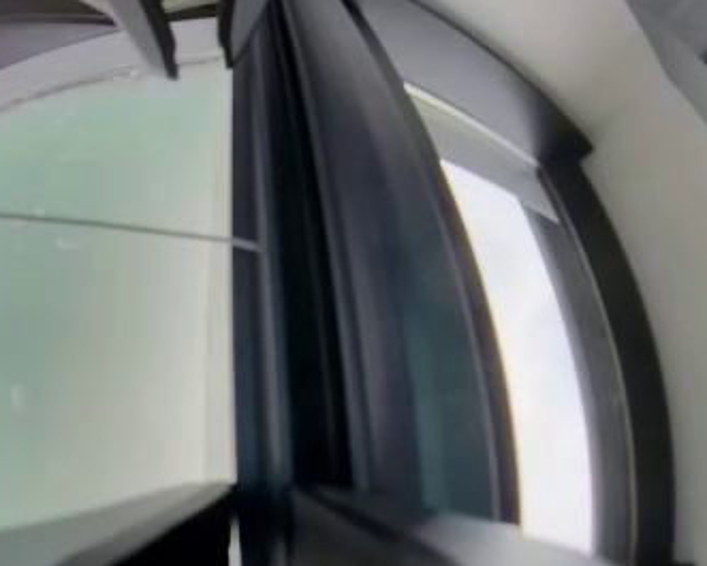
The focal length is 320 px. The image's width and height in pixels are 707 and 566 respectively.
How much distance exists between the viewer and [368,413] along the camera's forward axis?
115 mm

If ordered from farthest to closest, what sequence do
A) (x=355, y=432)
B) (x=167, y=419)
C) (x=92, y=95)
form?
(x=92, y=95)
(x=167, y=419)
(x=355, y=432)

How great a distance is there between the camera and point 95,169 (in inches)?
10.04

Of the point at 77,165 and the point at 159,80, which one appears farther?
the point at 159,80

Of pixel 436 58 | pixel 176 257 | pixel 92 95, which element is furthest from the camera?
pixel 436 58

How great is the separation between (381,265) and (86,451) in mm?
229

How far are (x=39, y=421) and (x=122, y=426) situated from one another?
7.5 centimetres

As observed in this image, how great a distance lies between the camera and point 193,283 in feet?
0.735

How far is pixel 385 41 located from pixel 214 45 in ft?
0.813

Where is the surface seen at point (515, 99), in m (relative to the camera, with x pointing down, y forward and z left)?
(-0.342, 0.581, -0.317)

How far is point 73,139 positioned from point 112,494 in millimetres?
377

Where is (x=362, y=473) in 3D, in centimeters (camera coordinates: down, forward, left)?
(6.8, 10.7, -0.6)

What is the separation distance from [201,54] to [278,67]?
291 millimetres

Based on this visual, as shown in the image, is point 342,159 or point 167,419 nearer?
point 342,159

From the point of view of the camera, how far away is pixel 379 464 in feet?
0.357

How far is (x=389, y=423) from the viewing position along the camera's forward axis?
115 millimetres

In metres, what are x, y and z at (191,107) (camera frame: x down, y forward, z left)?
(-0.205, 0.315, 0.169)

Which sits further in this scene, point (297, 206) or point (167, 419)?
point (167, 419)

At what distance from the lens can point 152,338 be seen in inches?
7.85

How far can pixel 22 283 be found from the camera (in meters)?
0.188

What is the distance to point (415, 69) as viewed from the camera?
50.4cm

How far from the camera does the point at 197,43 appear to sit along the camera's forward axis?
0.341m
